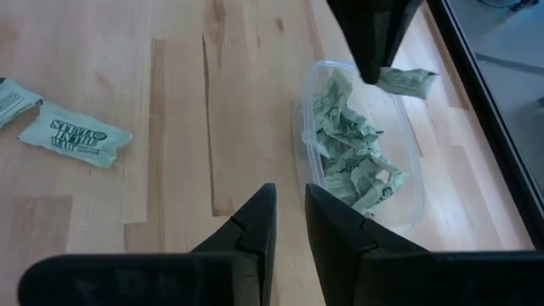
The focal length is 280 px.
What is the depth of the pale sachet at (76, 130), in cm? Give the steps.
Real size ≈ 2.9 cm
Opposite edges: (68, 154), (83, 114)
Size in pixels = sqrt((83 - 68)^2 + (154 - 114)^2) = 43 px
Distance = focal length * real size / size in pixels = 280 * 2.9 / 43 = 18.9 cm
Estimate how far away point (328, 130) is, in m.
0.241
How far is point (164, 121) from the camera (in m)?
0.214
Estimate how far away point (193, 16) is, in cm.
26.3
